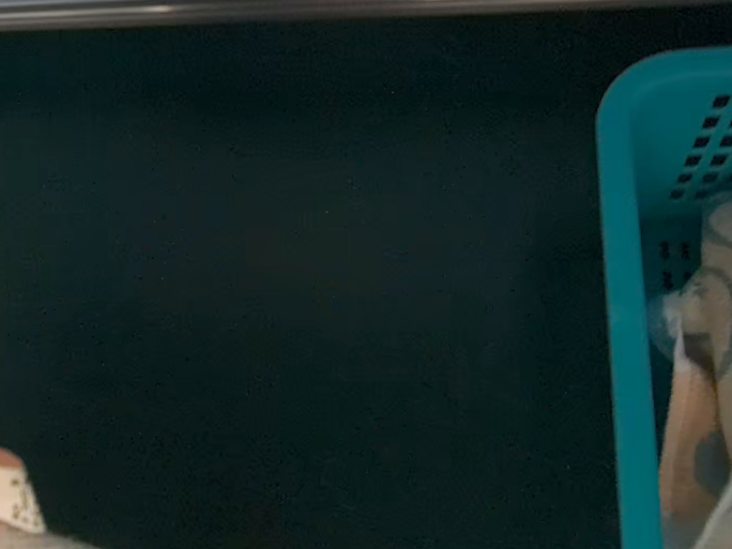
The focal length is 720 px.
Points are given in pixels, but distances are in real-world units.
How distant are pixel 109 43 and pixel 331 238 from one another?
22.7cm

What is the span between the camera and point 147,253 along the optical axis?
469mm

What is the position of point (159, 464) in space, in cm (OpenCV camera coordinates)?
(-12.6, 11.0, 43.2)

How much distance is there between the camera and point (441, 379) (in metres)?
0.441

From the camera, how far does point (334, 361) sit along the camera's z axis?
445mm

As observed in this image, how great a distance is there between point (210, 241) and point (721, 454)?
0.280m

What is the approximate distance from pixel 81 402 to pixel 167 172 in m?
0.159

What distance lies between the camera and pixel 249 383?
0.443 meters

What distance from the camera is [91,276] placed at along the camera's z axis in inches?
18.39

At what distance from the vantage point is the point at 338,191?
47.5 centimetres

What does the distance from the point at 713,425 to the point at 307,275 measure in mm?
208

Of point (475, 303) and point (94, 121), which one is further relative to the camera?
point (94, 121)

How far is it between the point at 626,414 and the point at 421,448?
0.122 metres

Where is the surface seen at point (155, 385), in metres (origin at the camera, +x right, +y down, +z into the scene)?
(-0.133, 0.067, 0.445)

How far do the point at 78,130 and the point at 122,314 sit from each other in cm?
14.1

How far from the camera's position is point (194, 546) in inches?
16.47

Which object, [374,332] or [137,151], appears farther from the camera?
[137,151]

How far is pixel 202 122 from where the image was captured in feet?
1.620

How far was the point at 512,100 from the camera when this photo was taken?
0.485 metres

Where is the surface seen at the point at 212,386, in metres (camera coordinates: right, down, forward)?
(-0.095, 0.065, 0.443)
